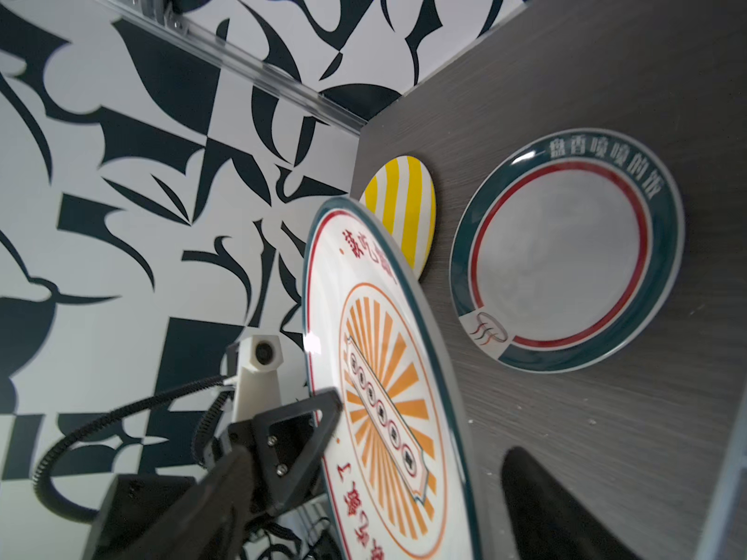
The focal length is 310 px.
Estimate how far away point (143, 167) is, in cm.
56.0
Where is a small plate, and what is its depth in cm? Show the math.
Location: (571, 232)
Edges: (490, 174), (643, 327)
Size in the image = √((643 - 490)² + (327 - 174)²) = 216 px
Real size ≈ 19.8 cm
Distance = focal length × real size / size in the image = 310 × 19.8 / 216 = 28.4 cm
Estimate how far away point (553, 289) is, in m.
0.286
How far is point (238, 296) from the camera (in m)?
0.654
